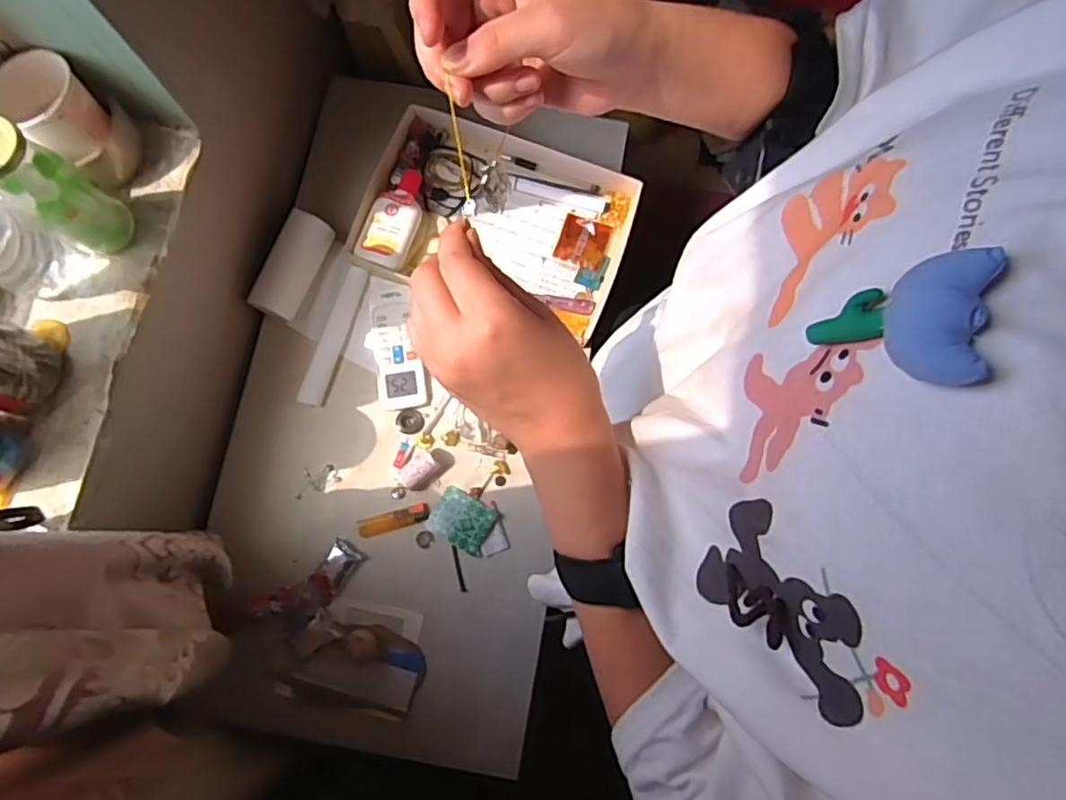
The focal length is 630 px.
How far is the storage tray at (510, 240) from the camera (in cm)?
77.1
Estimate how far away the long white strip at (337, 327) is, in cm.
76.4
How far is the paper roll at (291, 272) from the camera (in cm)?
75.0
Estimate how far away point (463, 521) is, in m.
0.719
